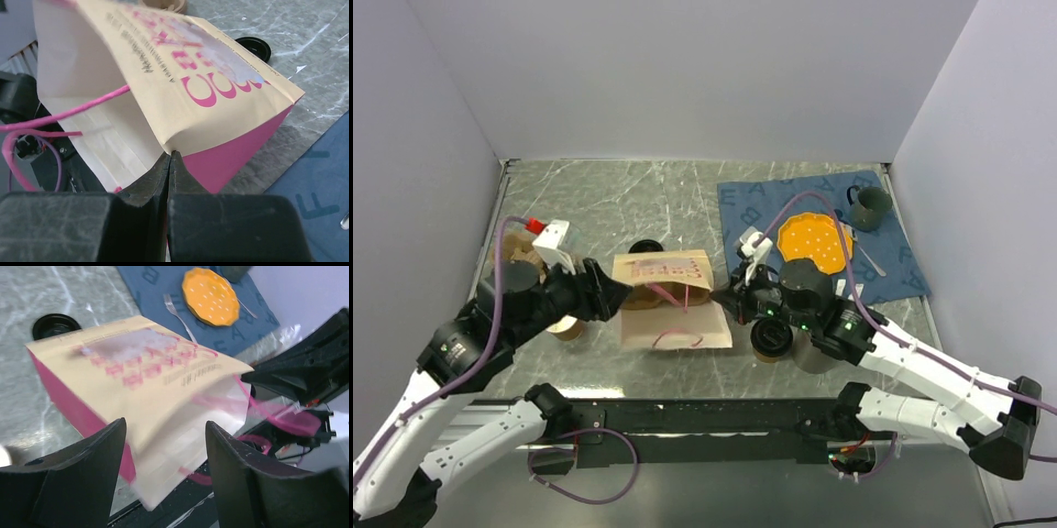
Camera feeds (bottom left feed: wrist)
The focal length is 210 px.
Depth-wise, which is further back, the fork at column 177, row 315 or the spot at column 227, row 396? the fork at column 177, row 315
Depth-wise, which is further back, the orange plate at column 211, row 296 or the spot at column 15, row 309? the orange plate at column 211, row 296
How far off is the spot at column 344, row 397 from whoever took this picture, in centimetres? 70 cm
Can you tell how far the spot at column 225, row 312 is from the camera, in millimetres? 648 mm
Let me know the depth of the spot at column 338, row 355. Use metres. 0.21 m
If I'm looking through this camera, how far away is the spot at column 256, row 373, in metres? 0.26 m
